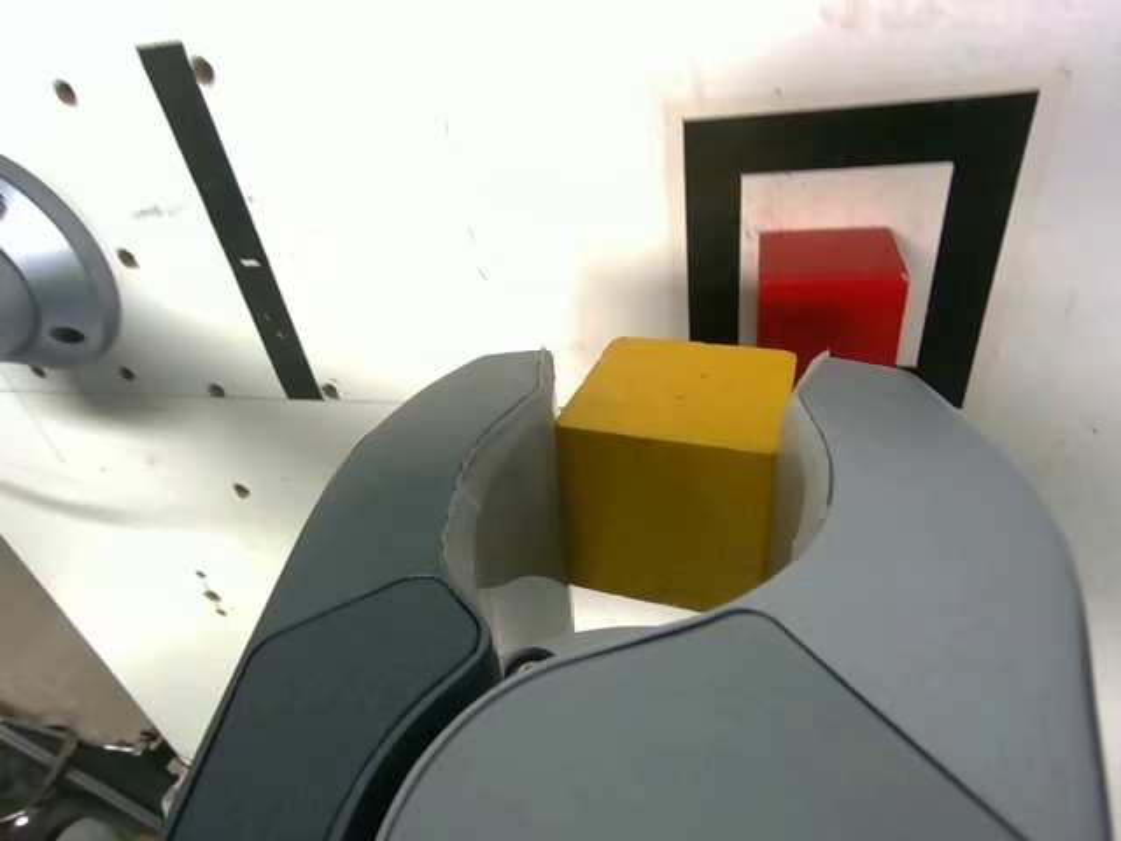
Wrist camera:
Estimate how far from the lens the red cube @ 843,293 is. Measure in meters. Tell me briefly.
Maybe 0.190 meters.
